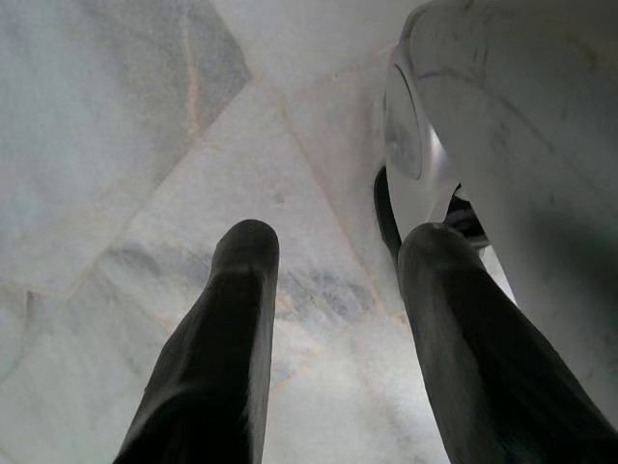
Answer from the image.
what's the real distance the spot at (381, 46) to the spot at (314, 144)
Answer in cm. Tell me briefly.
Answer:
Measured point to point, the spot at (381, 46) and the spot at (314, 144) are 14.2 cm apart.
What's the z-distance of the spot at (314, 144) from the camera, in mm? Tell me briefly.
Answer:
The spot at (314, 144) is at a depth of 503 mm.
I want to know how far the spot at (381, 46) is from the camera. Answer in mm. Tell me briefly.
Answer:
The spot at (381, 46) sits 468 mm from the camera.
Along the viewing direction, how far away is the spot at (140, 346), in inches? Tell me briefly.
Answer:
The spot at (140, 346) sits 23.5 in from the camera.
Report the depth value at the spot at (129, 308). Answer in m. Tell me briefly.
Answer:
From where the picture was taken, the spot at (129, 308) is about 0.585 m away.
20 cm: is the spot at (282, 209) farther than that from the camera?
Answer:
yes
